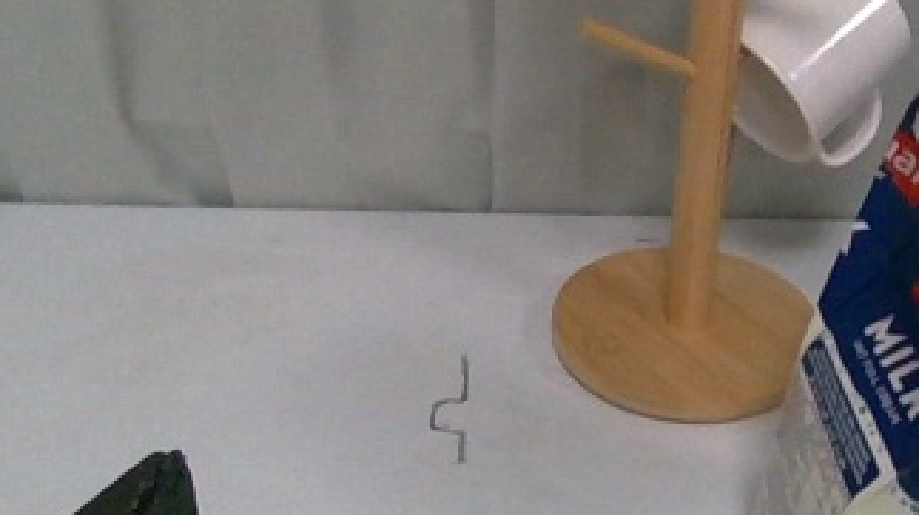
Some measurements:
> Would cropping away the left half of the photo leave the cup in it?
yes
> Is the cup lost if only the right half of the frame is kept?
no
